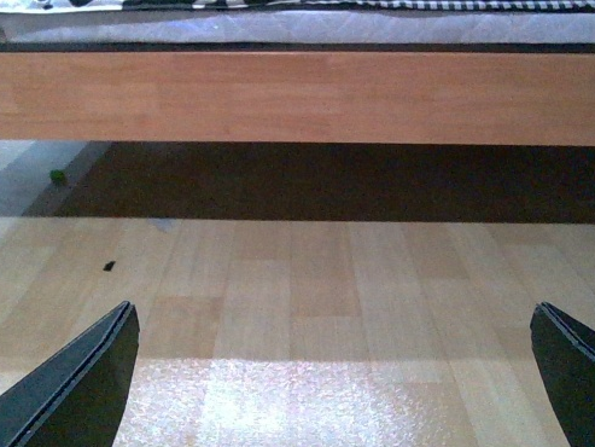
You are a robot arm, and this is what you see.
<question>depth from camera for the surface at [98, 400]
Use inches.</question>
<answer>Relative to the camera, the surface at [98, 400] sits at a depth of 3.3 inches.</answer>
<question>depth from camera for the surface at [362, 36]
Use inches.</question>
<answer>Relative to the camera, the surface at [362, 36] sits at a depth of 33.1 inches.</answer>
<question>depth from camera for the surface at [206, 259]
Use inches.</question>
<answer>Relative to the camera, the surface at [206, 259] sits at a depth of 39.1 inches.</answer>
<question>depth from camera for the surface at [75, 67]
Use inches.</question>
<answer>Relative to the camera, the surface at [75, 67] sits at a depth of 32.3 inches.</answer>
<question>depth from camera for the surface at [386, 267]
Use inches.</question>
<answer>Relative to the camera, the surface at [386, 267] sits at a depth of 38.5 inches.</answer>
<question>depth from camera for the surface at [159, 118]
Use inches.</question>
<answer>Relative to the camera, the surface at [159, 118] sits at a depth of 34.9 inches.</answer>
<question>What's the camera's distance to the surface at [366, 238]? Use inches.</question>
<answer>The distance from the camera to the surface at [366, 238] is 41.5 inches.</answer>
